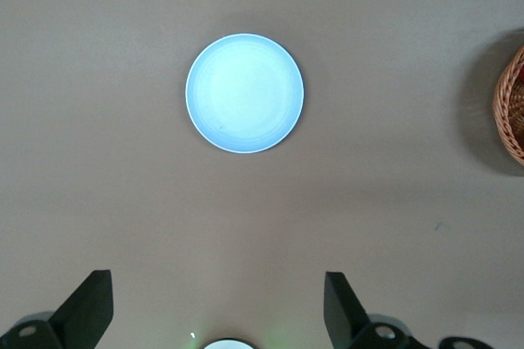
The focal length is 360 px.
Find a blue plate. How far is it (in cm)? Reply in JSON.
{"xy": [245, 93], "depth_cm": 61.8}
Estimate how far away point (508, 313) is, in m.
0.670
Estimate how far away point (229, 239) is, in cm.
67.6
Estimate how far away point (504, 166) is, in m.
0.618
